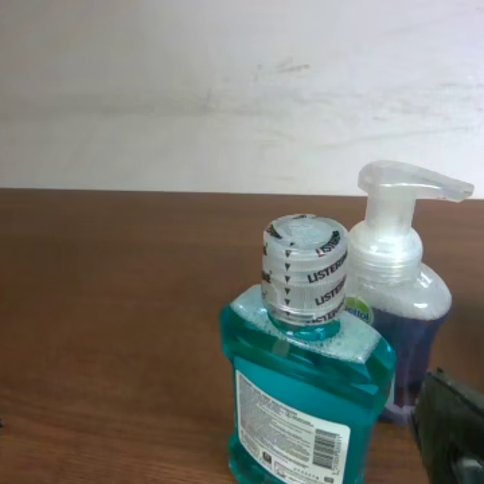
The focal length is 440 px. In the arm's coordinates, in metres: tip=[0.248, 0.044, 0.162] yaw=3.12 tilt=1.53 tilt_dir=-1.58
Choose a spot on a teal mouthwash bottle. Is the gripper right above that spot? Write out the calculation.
Teal mouthwash bottle: pixel (307, 390)
Going straight down, the gripper lands: below the image
Error right in the image ≈ 0.036 m
Error up in the image ≈ 0.056 m
Image right, in the arm's axes = (cos(yaw), sin(yaw)) = (cos(3.12), sin(3.12)) = (-1.000, 0.022)
Image up, in the arm's axes = (-sin(yaw), cos(yaw)) = (-0.022, -1.000)
Move = error right × image right + error up × image up = 0.036 × (-1.000, 0.022) + 0.056 × (-0.022, -1.000) = (-0.037, -0.055) m
Goal = tip + move = (0.248, 0.044) + (-0.037, -0.055) = (0.211, -0.011) m
Length of the move = √((-0.037)² + (-0.055)²) = 0.066 m
Lined up (within 0.02 m)? 0.066 ≥ 0.02, so no
